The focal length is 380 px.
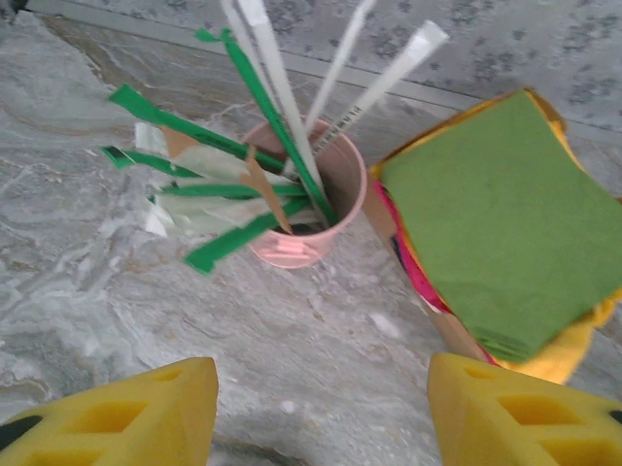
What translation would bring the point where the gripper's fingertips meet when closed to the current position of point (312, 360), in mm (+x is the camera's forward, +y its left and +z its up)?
(251, 4, -80)

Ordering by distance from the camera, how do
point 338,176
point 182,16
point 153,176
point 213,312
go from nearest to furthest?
point 338,176 < point 213,312 < point 153,176 < point 182,16

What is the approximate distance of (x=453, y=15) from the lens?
0.36 metres

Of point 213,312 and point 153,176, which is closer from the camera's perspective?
point 213,312

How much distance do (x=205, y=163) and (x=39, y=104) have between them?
317 millimetres

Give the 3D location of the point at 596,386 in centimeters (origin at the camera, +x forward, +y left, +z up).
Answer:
(36.7, -27.3, -14.9)

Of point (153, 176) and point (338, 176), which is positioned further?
point (153, 176)

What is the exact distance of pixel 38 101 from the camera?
379 mm

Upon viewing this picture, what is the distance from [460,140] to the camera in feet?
1.16

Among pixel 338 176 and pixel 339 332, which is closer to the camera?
pixel 338 176

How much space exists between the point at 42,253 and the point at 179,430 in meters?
0.35

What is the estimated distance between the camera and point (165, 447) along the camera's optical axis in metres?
0.07

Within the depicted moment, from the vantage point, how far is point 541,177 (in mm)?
357

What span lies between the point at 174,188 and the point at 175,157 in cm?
1.7

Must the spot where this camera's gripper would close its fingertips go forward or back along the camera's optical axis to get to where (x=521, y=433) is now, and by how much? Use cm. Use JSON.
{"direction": "back", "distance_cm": 3.5}

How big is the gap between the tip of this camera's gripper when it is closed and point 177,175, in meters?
0.12

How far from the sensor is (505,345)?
0.984 ft

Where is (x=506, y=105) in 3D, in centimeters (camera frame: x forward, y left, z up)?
(37.5, -19.0, 12.7)

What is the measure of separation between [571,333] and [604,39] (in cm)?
27.9

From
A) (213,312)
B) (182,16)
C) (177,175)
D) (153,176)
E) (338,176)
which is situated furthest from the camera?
(182,16)

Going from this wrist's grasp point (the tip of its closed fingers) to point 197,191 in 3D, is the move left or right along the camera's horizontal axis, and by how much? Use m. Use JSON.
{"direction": "left", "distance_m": 0.056}

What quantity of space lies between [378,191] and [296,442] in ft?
0.74

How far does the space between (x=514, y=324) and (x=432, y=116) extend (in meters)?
0.24

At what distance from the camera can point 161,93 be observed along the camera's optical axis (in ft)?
1.30

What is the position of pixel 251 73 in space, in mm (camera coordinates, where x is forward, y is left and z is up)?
(210, 36, 89)

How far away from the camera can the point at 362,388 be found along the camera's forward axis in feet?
1.12

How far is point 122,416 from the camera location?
72mm
